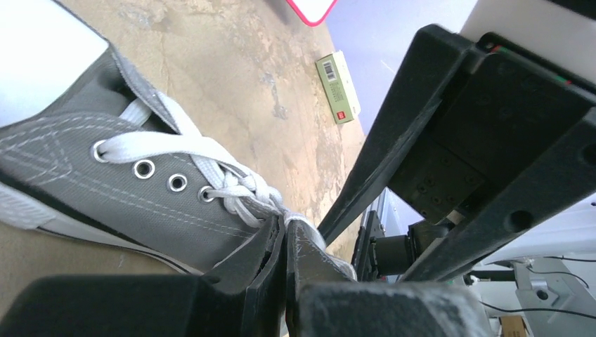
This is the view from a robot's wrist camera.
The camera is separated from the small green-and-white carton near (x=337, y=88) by 499 millimeters.
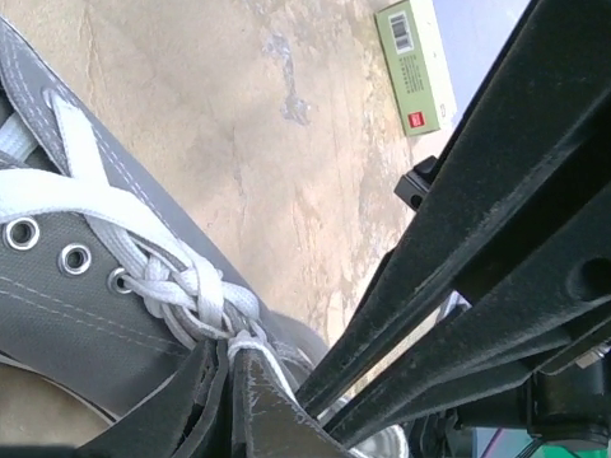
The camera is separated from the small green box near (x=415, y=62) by 466 millimeters.
